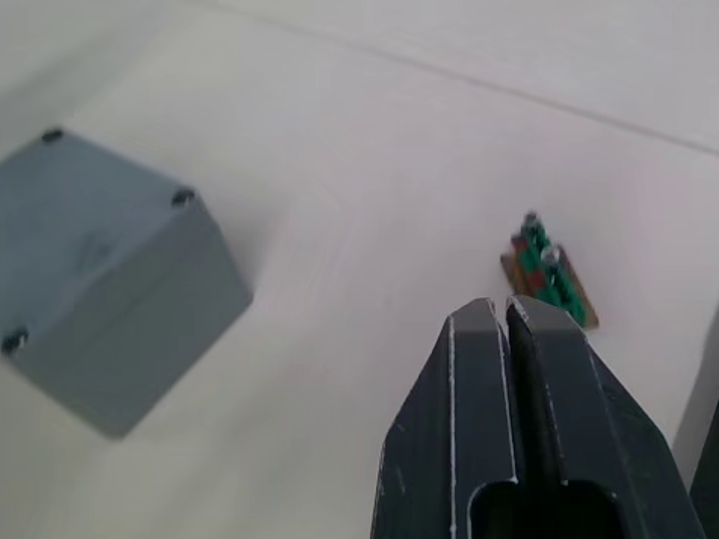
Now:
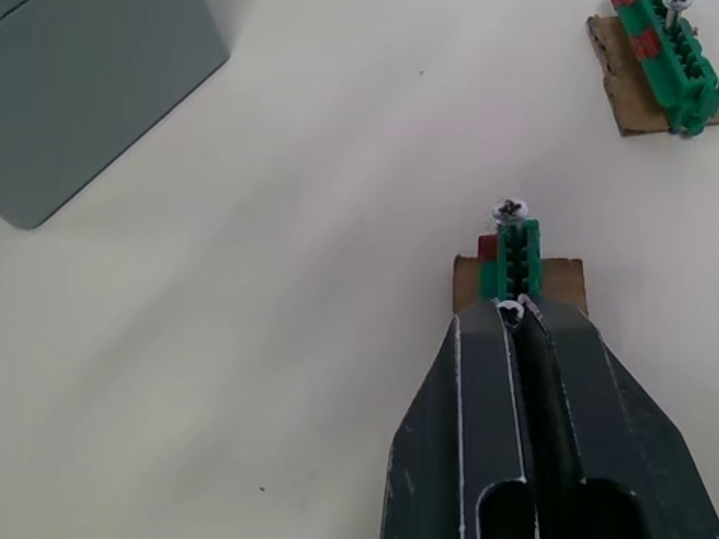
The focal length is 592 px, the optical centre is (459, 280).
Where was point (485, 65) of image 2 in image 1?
[432, 292]
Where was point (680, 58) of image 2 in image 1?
[557, 290]
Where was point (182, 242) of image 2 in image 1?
[227, 439]
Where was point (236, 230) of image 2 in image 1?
[265, 427]
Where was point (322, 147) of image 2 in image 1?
[321, 362]
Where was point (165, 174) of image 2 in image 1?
[212, 389]
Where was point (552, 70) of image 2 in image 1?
[477, 292]
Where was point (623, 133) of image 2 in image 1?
hidden
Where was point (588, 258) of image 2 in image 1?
hidden
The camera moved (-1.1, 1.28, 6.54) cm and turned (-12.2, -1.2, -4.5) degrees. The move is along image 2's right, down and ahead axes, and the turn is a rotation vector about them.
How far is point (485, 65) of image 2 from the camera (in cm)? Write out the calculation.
In image 1: (432, 292)
Lens distortion: small
Without the rotation = (432, 292) rotated by (12.2, 1.2, 4.5) degrees = (448, 163)
Disparity in y = 163 - 65 = 98 px
Pixels from centre = 163 - 280 = -117 px
Depth = (focal length × move down - pixels from centre × move ahead) / disparity = (592 × 1.28 - (-117) × 6.54) / 98 = (757.76 - (-765.18)) / 98 = 1522.94 / 98 = 15.5 cm
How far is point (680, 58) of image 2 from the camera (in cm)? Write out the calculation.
In image 1: (557, 290)
Lens distortion: small
Without the rotation = (557, 290) rotated by (12.2, 1.2, 4.5) degrees = (576, 171)
Disparity in y = 171 - 58 = 113 px
Pixels from centre = 171 - 280 = -109 px
Depth = (focal length × move down - pixels from centre × move ahead) / disparity = (592 × 1.28 - (-109) × 6.54) / 113 = (757.76 - (-712.86)) / 113 = 1470.62 / 113 = 13.0 cm
